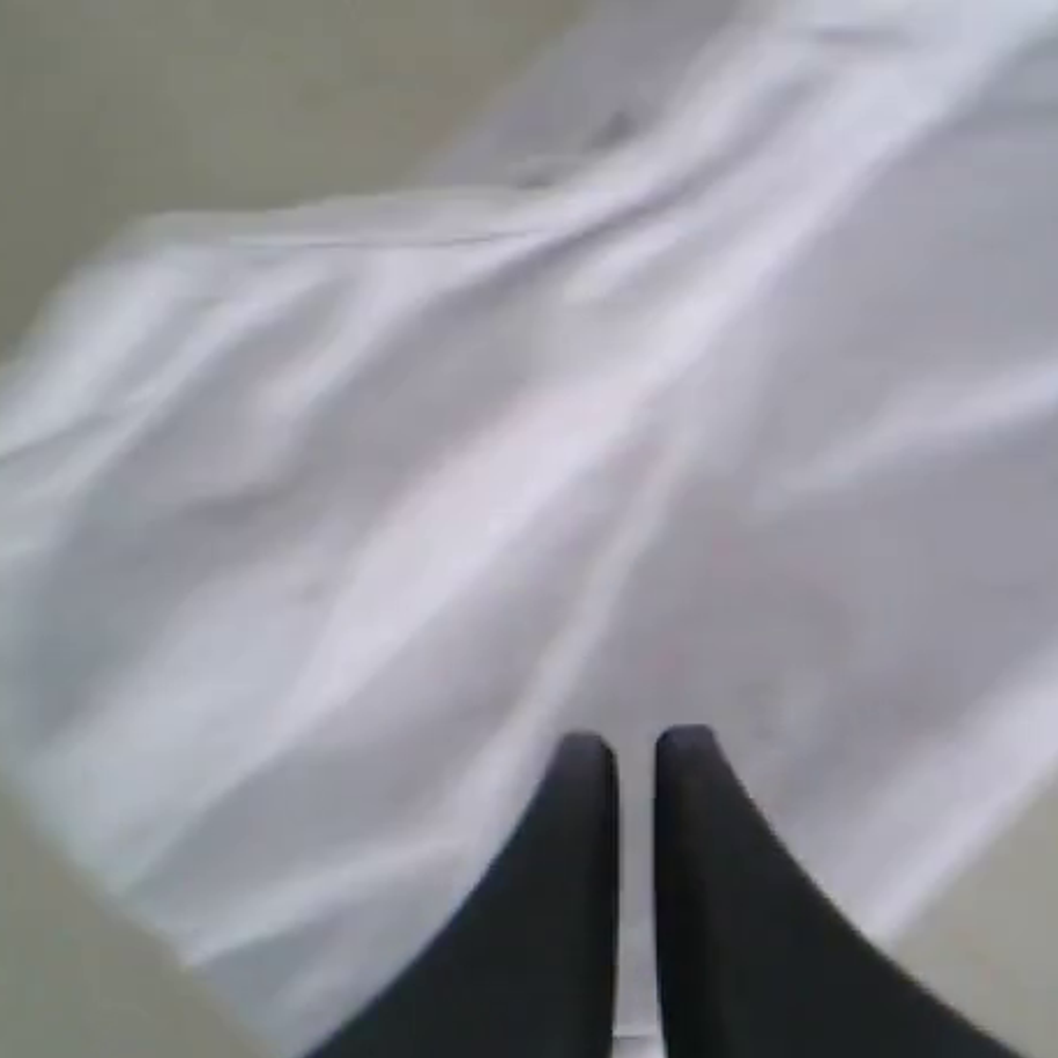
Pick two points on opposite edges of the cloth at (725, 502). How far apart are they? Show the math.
Actual size ≈ 21.5 cm
Endpoints: (529, 80), (916, 911)
Size in pixels = √((916 − 529)² + (911 − 80)²) = 917 px
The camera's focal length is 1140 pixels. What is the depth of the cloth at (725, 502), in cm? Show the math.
Depth = focal length × actual size ÷ size in pixels = 1140 × 21.5 ÷ 917 = 26.7 cm
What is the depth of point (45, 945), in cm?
25.6
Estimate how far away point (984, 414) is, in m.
0.272
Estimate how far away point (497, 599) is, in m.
0.266
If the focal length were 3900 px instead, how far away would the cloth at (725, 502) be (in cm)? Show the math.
Depth = focal length × actual size ÷ size in pixels = 3900 × 21.5 ÷ 917 = 91.4 cm
